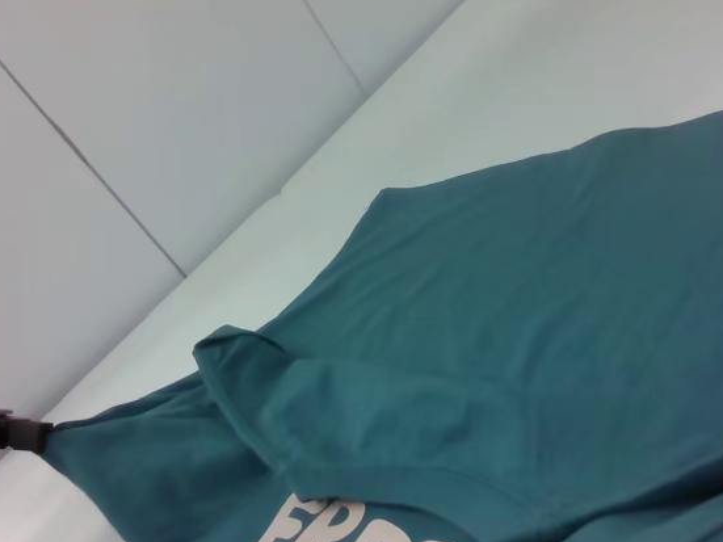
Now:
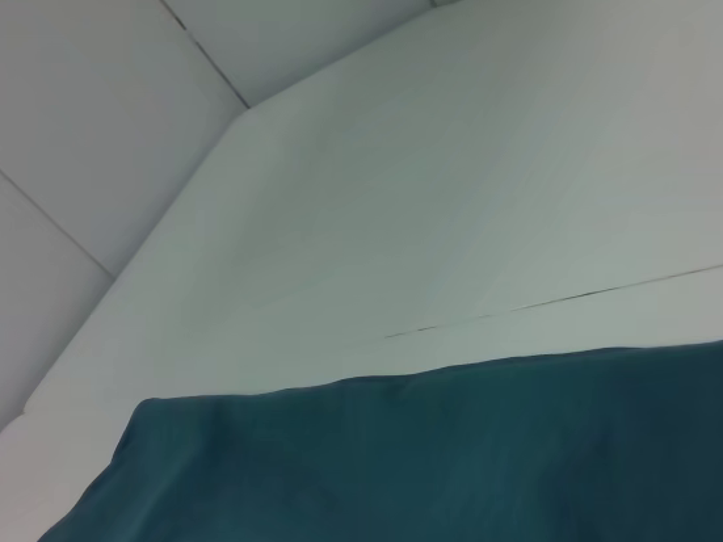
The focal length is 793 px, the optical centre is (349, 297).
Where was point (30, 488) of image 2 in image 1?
[289, 238]
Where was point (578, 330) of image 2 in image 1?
out of view
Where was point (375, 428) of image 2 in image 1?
[631, 167]
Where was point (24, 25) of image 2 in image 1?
out of view
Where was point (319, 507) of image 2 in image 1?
[568, 222]
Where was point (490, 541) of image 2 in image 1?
out of view
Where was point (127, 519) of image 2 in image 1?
[383, 243]
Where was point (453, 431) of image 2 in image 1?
[713, 160]
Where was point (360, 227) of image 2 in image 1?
[629, 29]
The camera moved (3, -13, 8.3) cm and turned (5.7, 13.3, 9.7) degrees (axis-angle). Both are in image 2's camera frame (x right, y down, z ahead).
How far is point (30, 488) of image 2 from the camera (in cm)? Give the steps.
In image 1: (289, 238)
Lens distortion: small
With the camera's turn undone = (289, 238) rotated by (-5.7, -13.3, -9.7) degrees = (95, 344)
Disparity in y = 344 - 488 = -144 px
Pixels from centre = 344 - 297 = 47 px
Depth = (focal length × move down - pixels from centre × move ahead) / disparity = (793 × (-13) - 47 × 8.3) / (-144) = (-10309 - 390.1) / (-144) = -10699.1 / (-144) = 74.3 cm
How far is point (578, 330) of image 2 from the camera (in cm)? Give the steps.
In image 1: out of view, so can't triangulate
Estimated depth ≈ 43.2 cm
